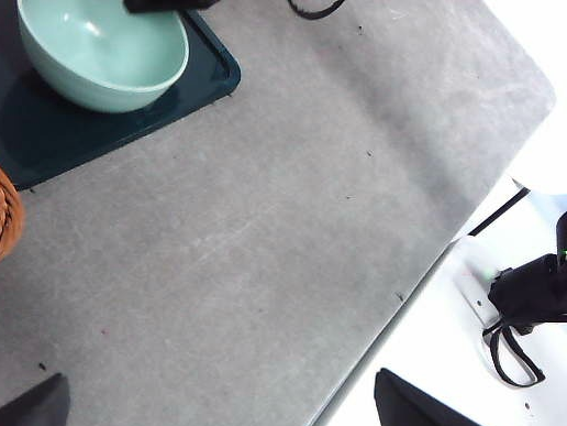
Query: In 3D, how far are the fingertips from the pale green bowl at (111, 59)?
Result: 35.5 centimeters
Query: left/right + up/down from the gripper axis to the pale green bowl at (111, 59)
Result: left: 9.2 centimeters / up: 8.4 centimeters
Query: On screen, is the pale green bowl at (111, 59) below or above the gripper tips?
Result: above
